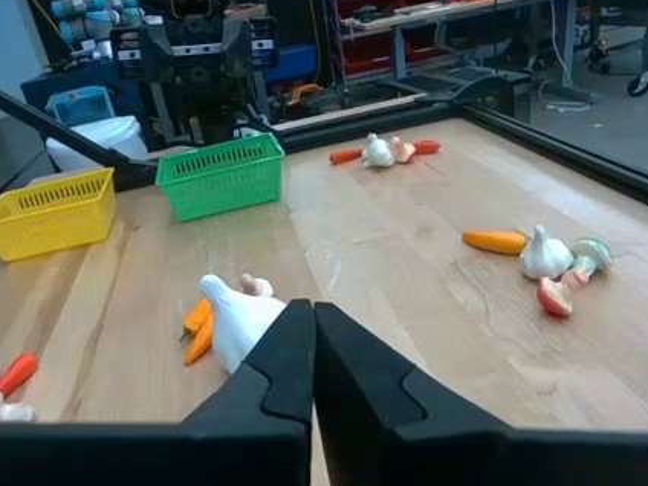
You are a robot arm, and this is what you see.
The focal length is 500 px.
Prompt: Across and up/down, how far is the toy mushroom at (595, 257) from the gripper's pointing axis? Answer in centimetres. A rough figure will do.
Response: Right 22 cm; down 8 cm.

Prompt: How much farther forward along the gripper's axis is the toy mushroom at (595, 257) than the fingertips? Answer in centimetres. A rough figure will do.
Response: 23 cm.

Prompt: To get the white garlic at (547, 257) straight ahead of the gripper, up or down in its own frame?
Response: Down.

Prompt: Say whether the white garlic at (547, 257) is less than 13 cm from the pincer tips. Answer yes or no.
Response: No.

